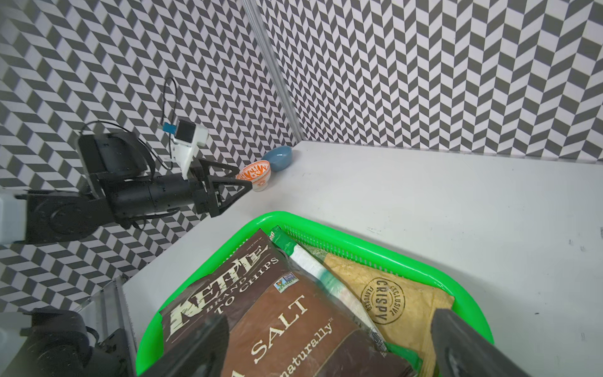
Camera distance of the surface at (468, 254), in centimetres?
About 30.3 cm.
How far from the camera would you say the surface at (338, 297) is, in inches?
About 9.1 in.
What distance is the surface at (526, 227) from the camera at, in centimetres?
About 30.1 cm.
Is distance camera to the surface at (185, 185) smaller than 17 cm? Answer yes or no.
No.
